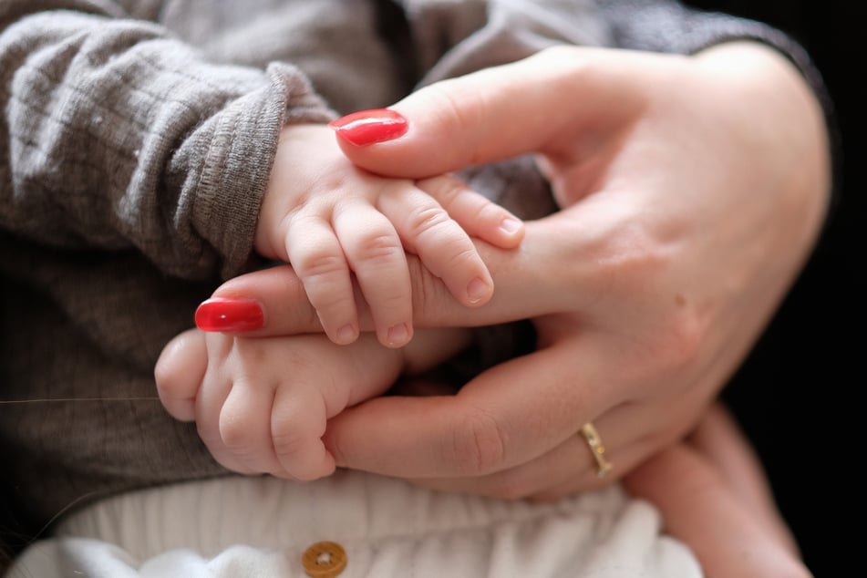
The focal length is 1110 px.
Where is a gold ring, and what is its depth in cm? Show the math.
Position in the image: (596, 448)
Edges: (585, 423), (606, 475)
Size in pixels = √((606 − 585)² + (475 − 423)²) = 56 px
True size ≈ 1.4 cm
Depth = focal length × true size / size in pixels = 1110 × 1.4 / 56 = 27.8 cm
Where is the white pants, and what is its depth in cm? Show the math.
Position in the image: (358, 526)
Edges: (36, 542), (686, 548)
Size in pixels = √((686 − 36)² + (548 − 542)²) = 650 px
True size ≈ 15.8 cm
Depth = focal length × true size / size in pixels = 1110 × 15.8 / 650 = 27.0 cm
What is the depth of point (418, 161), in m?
0.250
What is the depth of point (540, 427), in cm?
25.9
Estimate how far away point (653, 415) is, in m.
0.291
